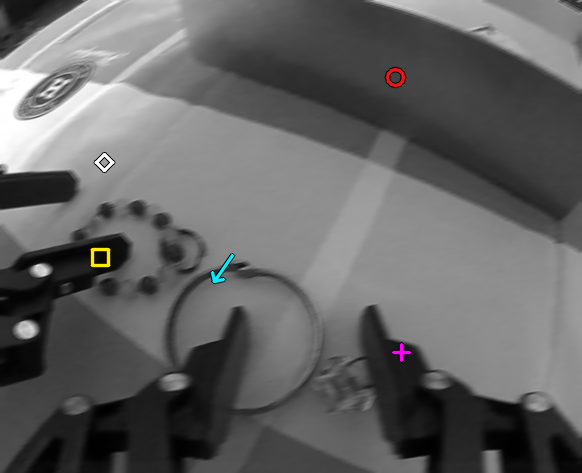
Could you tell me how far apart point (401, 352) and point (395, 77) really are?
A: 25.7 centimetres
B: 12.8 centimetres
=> B
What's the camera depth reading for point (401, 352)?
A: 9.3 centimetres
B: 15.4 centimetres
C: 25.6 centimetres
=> A
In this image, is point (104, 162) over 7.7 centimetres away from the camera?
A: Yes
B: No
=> A
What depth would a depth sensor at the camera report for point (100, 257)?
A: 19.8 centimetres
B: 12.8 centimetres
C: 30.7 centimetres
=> B
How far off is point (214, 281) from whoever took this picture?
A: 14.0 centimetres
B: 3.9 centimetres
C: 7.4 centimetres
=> A
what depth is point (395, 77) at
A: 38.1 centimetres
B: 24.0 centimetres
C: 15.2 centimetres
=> C
